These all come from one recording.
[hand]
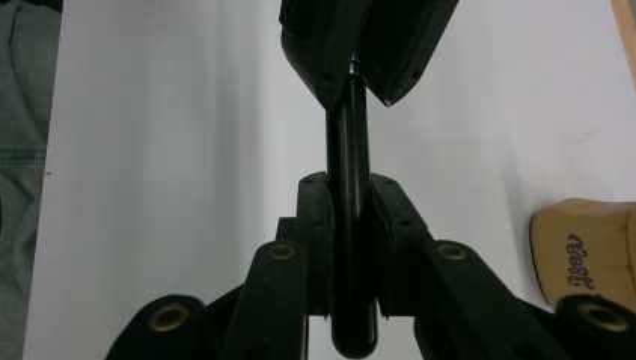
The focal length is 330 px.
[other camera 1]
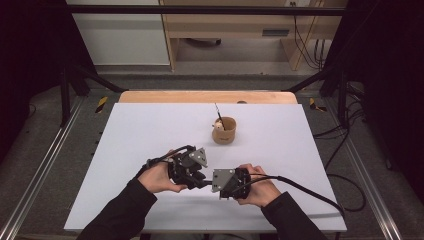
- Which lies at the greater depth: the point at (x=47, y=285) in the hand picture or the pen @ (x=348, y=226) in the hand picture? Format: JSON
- {"estimate": "point at (x=47, y=285) in the hand picture"}
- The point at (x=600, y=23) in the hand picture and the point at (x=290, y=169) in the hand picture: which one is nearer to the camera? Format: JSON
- {"estimate": "point at (x=290, y=169) in the hand picture"}
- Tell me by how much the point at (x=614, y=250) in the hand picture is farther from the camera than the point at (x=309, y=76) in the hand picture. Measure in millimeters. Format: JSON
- {"estimate_mm": 115}
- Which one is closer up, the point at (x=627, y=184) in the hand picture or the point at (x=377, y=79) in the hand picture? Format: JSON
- {"estimate": "point at (x=377, y=79) in the hand picture"}
